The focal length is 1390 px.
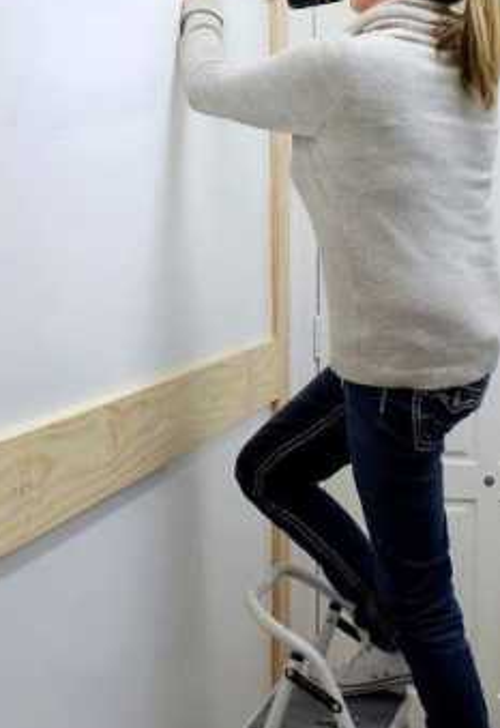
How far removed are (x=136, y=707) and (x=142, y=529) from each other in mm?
274

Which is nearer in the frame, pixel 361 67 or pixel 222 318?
pixel 361 67

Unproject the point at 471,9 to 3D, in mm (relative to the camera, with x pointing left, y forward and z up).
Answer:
(-338, 2110, 542)

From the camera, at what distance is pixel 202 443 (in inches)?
98.6

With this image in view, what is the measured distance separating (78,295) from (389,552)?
685 mm

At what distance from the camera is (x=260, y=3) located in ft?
9.87

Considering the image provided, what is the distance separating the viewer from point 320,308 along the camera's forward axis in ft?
11.2

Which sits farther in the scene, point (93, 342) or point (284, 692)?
point (284, 692)

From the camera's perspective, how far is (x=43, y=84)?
1.75 m

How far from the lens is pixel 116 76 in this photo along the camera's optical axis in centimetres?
203

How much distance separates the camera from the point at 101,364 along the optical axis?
199 cm

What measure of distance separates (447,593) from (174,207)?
786 mm

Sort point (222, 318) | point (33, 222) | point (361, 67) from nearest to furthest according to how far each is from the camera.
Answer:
1. point (33, 222)
2. point (361, 67)
3. point (222, 318)

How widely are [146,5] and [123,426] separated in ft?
2.18

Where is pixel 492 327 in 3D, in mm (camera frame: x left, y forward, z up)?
(-385, 2197, 58)

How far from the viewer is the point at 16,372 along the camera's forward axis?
66.3 inches

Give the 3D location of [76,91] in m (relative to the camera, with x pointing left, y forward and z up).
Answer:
(0.23, 1.86, 0.37)

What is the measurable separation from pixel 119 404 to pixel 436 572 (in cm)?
59

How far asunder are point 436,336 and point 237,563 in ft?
2.90

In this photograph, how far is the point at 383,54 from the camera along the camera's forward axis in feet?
6.78

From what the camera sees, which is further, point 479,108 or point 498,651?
point 498,651

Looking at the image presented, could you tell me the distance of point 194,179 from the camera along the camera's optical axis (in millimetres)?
2476

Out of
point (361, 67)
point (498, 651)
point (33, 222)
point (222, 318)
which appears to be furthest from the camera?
point (498, 651)
